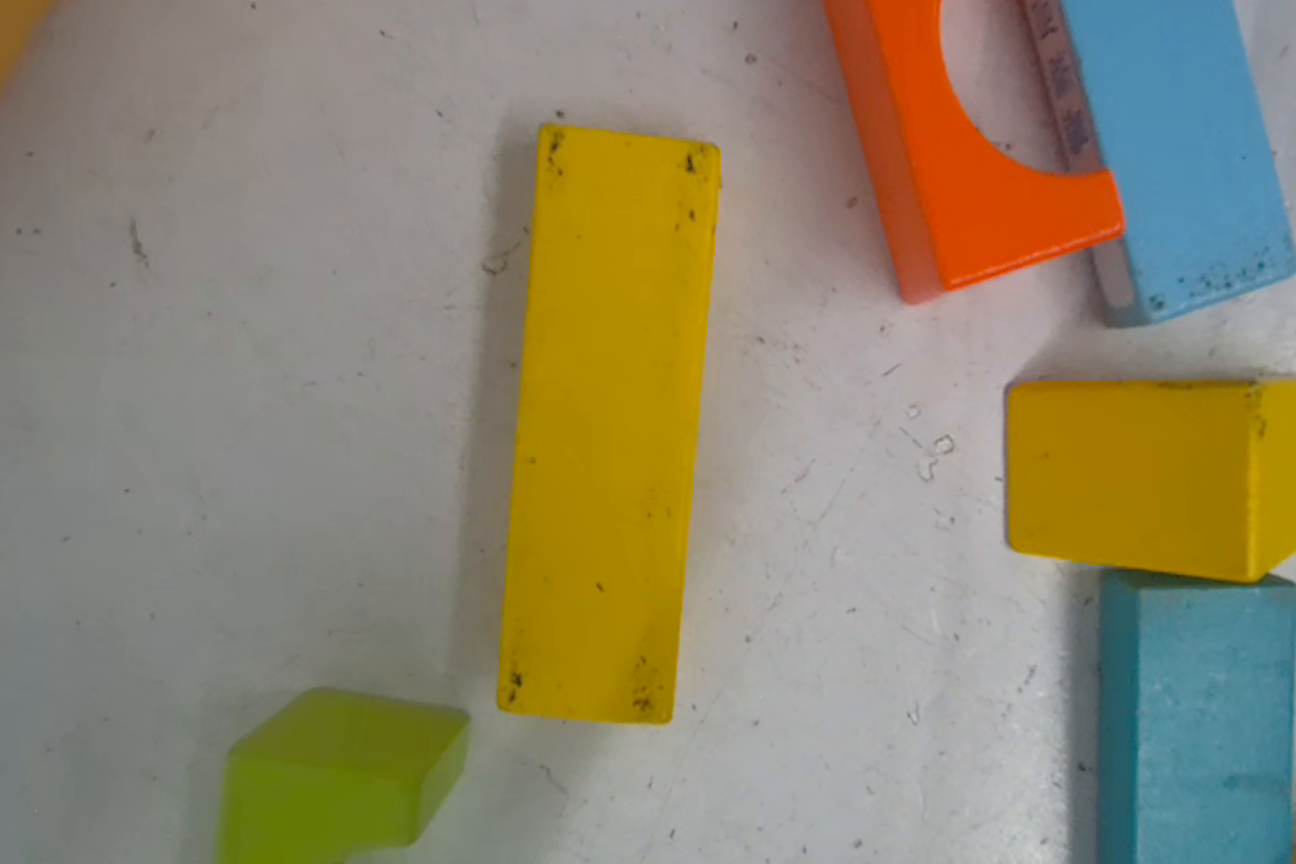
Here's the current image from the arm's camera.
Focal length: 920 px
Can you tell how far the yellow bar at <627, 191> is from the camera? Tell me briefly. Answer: I'd estimate 5.8 inches.
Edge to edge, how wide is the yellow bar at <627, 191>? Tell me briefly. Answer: Looks like 1.1 inches.
